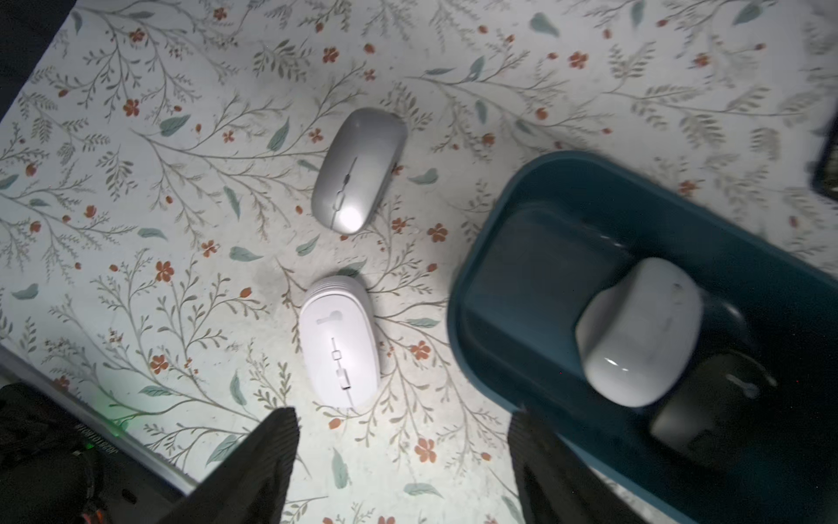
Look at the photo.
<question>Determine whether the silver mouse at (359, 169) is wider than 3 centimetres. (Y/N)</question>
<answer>Y</answer>
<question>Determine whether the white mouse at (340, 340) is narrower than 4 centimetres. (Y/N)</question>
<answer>N</answer>
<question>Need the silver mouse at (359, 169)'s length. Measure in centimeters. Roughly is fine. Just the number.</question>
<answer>11</answer>
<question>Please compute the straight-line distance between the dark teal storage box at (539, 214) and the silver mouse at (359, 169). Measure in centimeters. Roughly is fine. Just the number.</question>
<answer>16</answer>
